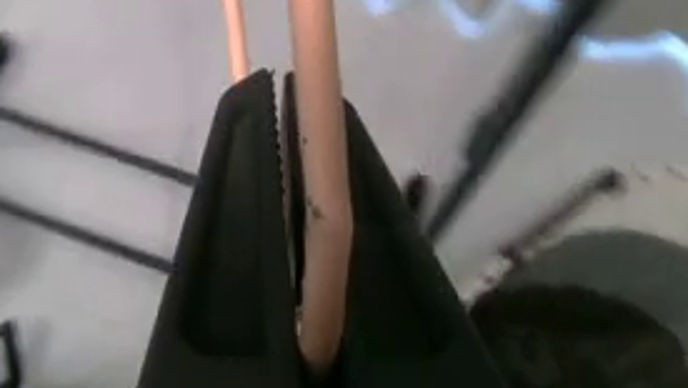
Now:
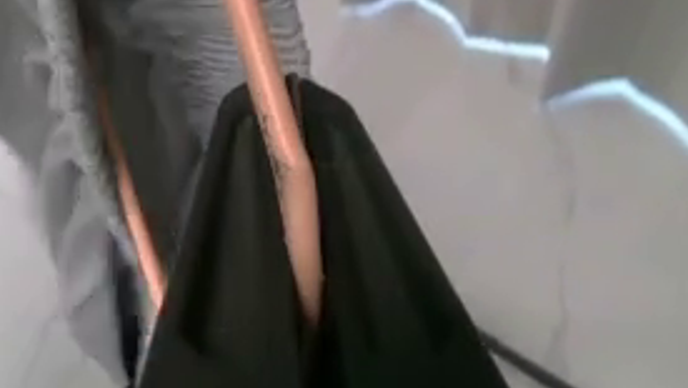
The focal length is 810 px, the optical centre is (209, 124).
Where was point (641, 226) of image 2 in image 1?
[245, 28]
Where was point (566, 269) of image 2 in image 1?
[187, 78]
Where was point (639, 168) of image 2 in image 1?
out of view
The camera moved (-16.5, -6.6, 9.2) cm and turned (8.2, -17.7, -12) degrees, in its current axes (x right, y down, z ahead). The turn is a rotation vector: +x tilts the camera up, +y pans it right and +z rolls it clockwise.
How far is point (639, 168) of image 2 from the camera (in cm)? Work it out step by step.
Match in image 1: out of view, so can't triangulate
Estimated depth ≈ 127.2 cm
